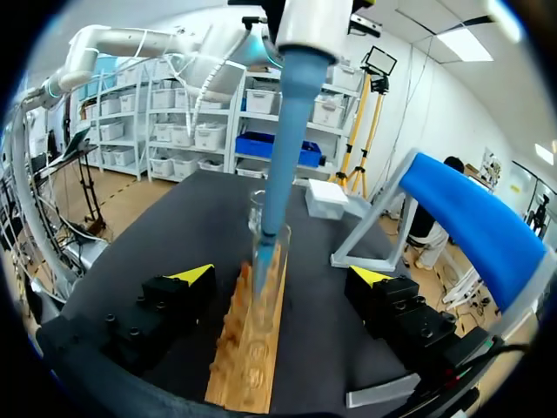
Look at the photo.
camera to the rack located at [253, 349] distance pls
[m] 0.128
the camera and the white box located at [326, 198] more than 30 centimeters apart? Yes
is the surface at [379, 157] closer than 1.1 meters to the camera No
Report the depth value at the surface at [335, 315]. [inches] 10.0
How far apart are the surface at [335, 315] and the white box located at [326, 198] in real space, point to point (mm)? 311
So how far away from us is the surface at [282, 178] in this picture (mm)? 76
